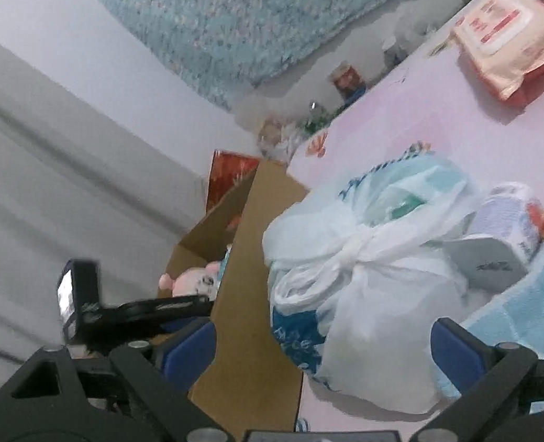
the surface at 188,6 distance from viewpoint = 1550 mm
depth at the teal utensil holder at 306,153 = Not in this picture
camera-nearest of the surface at 475,157 and the tied white plastic bag at 369,274 = The tied white plastic bag at 369,274
camera proximity the surface at 408,184 vs the surface at 360,129 = The surface at 408,184
